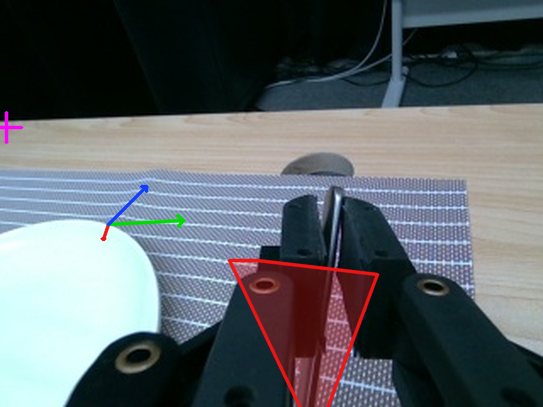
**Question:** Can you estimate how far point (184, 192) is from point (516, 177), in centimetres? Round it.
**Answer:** 21

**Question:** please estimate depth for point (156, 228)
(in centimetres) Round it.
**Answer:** 24

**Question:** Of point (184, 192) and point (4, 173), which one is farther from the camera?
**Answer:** point (4, 173)

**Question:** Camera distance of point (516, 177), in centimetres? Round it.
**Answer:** 20

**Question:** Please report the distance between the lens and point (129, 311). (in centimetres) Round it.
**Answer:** 18

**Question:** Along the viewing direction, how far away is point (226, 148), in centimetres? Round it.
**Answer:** 30

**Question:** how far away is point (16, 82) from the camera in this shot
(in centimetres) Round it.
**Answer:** 126

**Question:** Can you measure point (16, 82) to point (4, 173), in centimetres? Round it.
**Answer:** 114

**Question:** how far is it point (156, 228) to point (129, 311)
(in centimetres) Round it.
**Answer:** 7

